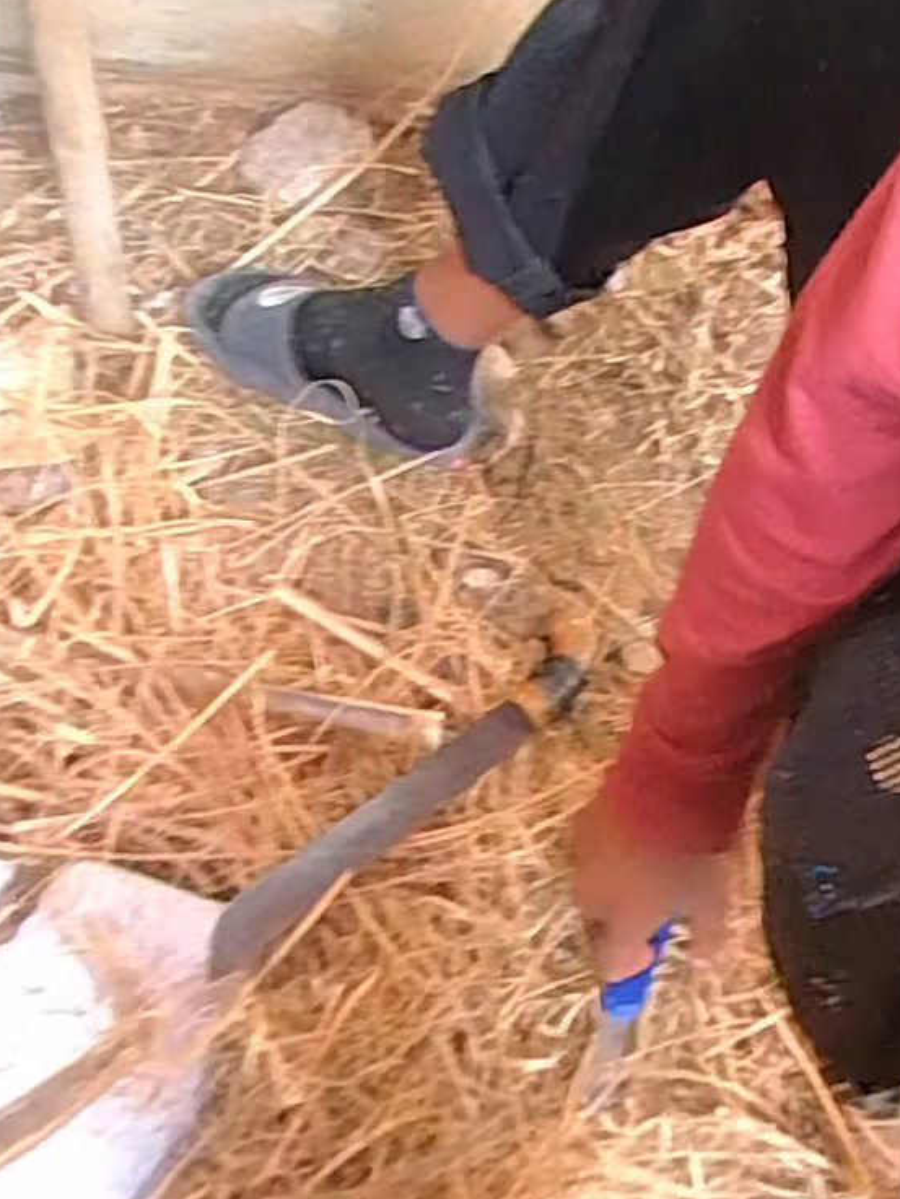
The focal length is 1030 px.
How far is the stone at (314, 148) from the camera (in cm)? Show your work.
Opposite edges: (248, 188), (358, 113)
Real span ≈ 11.5 cm
Apparent span = sqrt((358 - 248)^2 + (188 - 113)^2) = 133 px
Depth = focal length * real span / apparent span = 1030 * 11.5 / 133 = 89.1 cm
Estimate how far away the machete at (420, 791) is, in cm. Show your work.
Opposite edges: (205, 967), (580, 656)
Real span ≈ 29.7 cm
Apparent span = sqrt((580 - 205)^2 + (967 - 656)^2) = 487 px
Depth = focal length * real span / apparent span = 1030 * 29.7 / 487 = 62.8 cm
